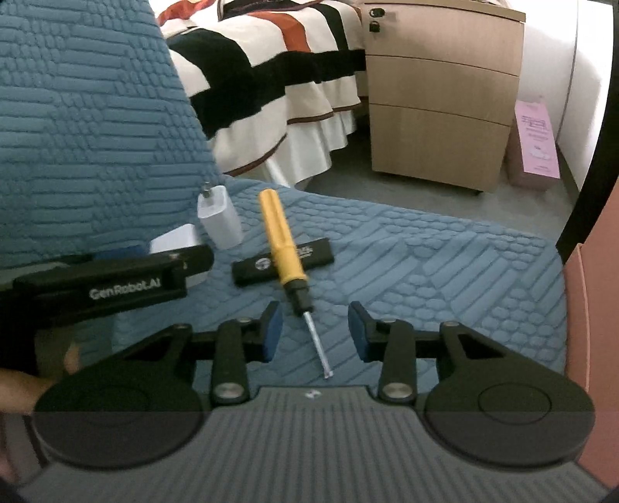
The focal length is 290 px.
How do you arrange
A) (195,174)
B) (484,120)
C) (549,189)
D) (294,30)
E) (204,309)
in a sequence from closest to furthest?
(204,309) < (195,174) < (294,30) < (484,120) < (549,189)

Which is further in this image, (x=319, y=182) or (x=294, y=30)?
(x=319, y=182)

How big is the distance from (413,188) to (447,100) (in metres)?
0.319

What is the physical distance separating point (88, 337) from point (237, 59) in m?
0.407

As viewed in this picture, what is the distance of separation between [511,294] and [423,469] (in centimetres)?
18.6

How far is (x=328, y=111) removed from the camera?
54.9cm

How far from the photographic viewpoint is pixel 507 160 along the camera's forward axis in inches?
31.94

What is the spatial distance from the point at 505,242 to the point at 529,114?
0.910 meters

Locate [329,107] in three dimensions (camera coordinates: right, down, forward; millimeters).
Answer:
(30, -284, 549)

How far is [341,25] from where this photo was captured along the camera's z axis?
1.933 feet

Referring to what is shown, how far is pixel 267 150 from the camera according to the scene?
44.1cm

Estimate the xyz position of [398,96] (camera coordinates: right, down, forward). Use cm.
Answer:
(22.2, -39.1, 66.5)

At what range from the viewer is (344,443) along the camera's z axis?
4.2cm

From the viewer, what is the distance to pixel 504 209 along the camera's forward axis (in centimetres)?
76.0

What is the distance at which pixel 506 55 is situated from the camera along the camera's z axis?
440mm

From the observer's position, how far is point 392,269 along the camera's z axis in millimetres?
208

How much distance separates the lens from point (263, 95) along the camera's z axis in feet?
1.330

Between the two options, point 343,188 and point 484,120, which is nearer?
point 484,120

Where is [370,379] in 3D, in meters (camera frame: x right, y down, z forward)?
(0.034, 0.082, 0.158)

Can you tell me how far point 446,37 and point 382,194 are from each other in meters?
0.511

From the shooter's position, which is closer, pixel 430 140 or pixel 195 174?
pixel 195 174

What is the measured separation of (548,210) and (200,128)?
1.022 m

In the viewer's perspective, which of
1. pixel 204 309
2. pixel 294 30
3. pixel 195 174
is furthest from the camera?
pixel 294 30
